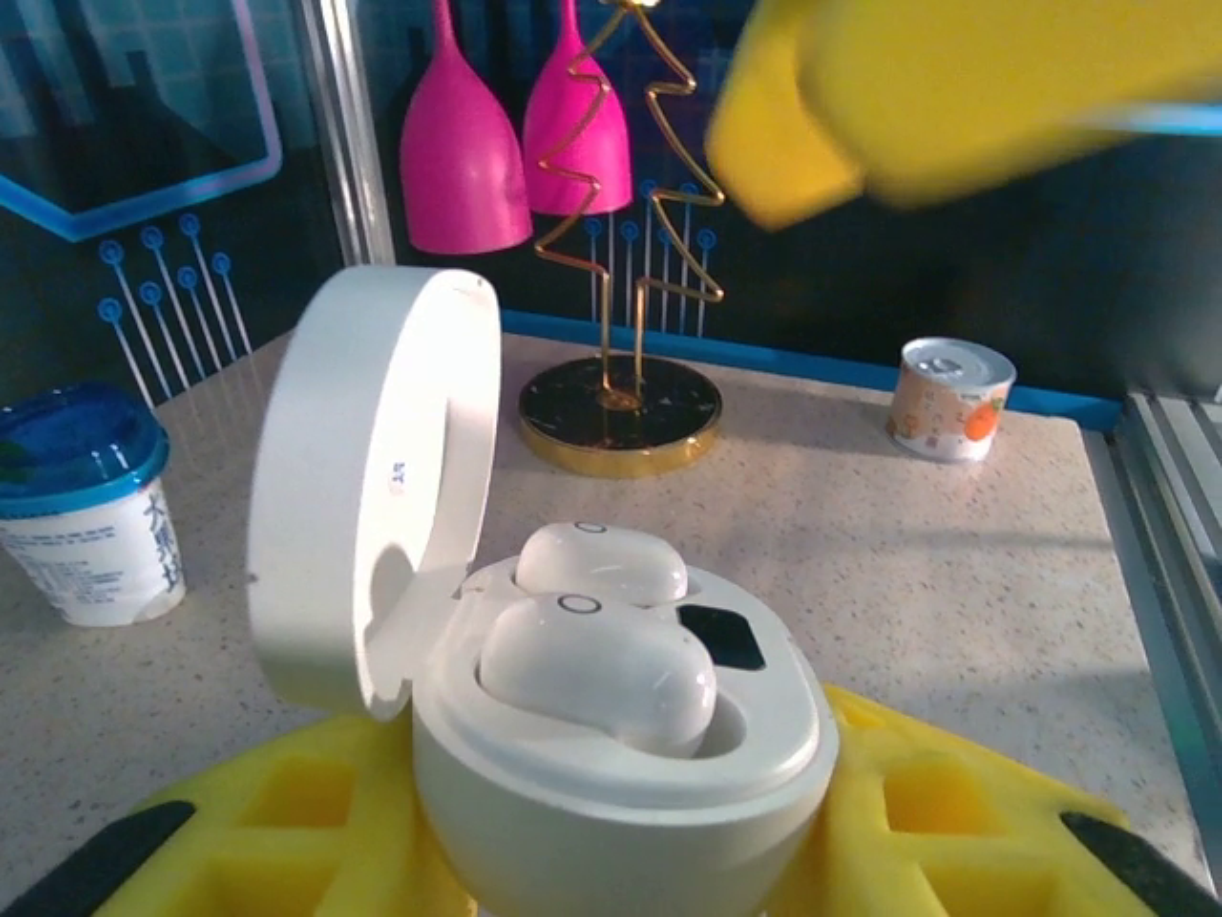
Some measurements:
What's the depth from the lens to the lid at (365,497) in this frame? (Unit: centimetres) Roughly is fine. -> roughly 5 cm
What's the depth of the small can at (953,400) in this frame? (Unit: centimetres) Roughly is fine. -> roughly 50 cm
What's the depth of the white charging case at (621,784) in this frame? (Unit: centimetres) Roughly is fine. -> roughly 5 cm
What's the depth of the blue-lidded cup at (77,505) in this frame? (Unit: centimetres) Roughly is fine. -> roughly 34 cm
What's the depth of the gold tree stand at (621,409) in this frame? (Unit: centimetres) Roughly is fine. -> roughly 56 cm
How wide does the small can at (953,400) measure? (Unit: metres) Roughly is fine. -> roughly 0.07 m
